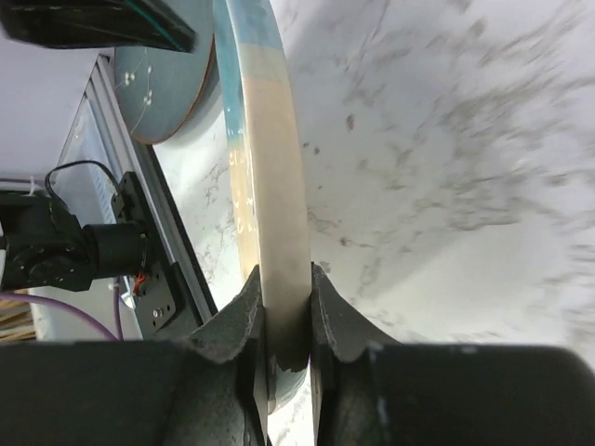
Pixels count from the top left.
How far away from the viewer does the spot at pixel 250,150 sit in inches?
I'd say 3.6 inches.
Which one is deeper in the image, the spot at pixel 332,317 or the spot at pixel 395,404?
The more distant is the spot at pixel 332,317.
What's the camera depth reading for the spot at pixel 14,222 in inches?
The spot at pixel 14,222 sits about 12.6 inches away.
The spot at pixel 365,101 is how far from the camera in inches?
9.5 inches.
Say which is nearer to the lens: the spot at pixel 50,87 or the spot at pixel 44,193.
Looks like the spot at pixel 50,87.
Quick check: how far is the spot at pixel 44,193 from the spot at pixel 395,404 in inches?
Roughly 31.6 inches in a straight line.
